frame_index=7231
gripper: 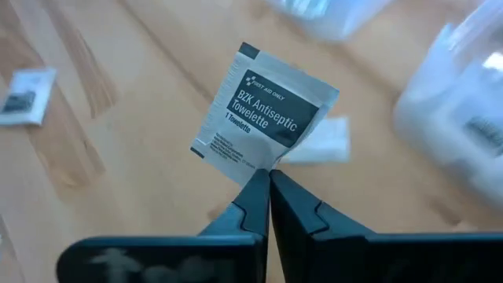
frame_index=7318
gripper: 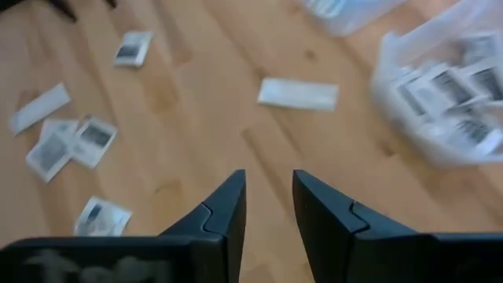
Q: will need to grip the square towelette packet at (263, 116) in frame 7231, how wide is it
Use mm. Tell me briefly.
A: Around 44 millimeters across.
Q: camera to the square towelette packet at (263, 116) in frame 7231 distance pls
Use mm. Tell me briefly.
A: Around 110 millimeters.
